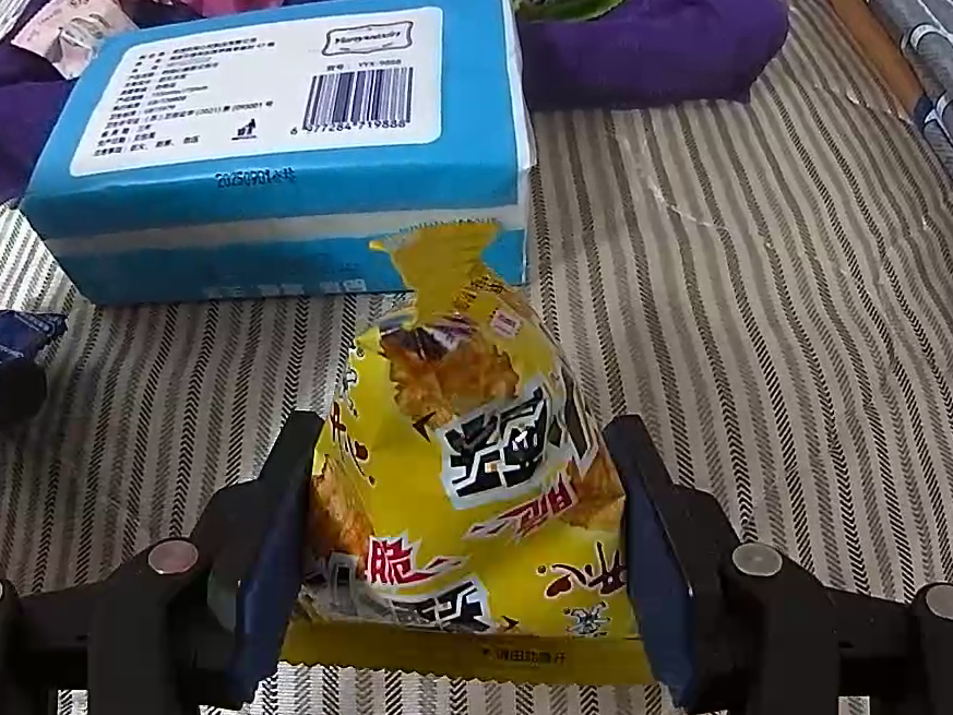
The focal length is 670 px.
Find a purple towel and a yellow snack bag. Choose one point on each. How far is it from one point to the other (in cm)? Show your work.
Purple towel: at (672, 45), depth ≈ 23.5 cm
Yellow snack bag: at (466, 488), depth ≈ 8.9 cm
Difference across the image ≈ 13.6 cm
Depth difference = 23.5 - 8.9 = 14.6 cm
Distance = √(difference across the image² + depth difference²) = √(13.6² + 14.6²) = 20.0 cm
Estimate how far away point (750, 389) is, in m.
0.18
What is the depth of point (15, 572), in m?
0.16
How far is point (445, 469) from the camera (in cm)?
8.9
